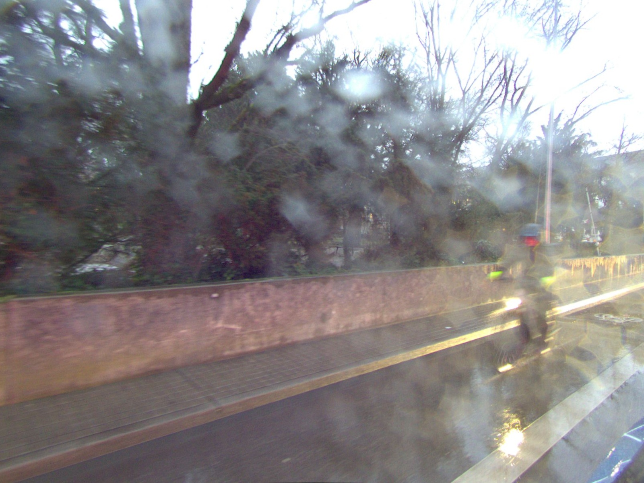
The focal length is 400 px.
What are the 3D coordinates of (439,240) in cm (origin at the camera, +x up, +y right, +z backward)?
(3, 280, -953)

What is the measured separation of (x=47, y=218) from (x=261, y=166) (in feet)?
11.5

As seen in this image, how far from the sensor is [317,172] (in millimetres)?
8114

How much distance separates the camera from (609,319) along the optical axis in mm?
7694

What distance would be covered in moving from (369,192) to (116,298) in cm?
489

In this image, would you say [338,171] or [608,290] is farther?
[608,290]

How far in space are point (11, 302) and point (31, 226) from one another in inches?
110

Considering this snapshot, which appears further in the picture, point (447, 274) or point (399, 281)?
point (447, 274)

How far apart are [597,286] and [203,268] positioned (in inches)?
447

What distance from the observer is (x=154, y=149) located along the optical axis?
788 centimetres

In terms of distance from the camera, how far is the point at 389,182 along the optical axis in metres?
7.78

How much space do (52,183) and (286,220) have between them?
3282mm

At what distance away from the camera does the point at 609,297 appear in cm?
1054

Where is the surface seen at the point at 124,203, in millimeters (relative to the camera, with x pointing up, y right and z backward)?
(501, -2735, -5474)

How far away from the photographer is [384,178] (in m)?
7.88

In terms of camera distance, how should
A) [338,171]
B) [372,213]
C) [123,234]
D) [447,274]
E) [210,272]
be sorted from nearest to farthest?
1. [123,234]
2. [210,272]
3. [447,274]
4. [338,171]
5. [372,213]

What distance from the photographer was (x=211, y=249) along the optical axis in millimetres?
6842

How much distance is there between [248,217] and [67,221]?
8.98 feet

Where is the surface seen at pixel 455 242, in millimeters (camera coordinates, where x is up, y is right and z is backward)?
(-26, 3373, -10124)

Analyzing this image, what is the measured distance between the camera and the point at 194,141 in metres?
7.18

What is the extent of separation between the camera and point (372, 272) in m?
8.31

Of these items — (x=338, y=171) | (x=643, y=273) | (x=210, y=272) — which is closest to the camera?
(x=210, y=272)

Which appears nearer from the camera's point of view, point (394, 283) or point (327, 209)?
point (394, 283)
